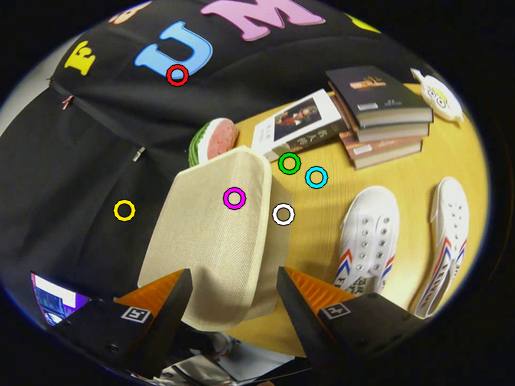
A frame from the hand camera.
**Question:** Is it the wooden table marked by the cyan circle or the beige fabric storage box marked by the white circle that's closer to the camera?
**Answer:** Pretty sure it's the beige fabric storage box.

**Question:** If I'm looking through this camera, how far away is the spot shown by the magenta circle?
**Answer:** Approximately 20.3 cm.

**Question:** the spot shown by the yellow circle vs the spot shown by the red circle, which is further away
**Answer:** It would be the spot shown by the yellow circle.

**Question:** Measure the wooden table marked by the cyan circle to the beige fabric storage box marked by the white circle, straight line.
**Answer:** I get 13.1 cm.

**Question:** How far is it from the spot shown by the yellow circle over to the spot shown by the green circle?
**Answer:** Best guess: 85.7 cm.

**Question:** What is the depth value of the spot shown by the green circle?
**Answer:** About 43.0 cm.

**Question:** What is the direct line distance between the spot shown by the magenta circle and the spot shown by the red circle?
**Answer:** roughly 77.8 cm

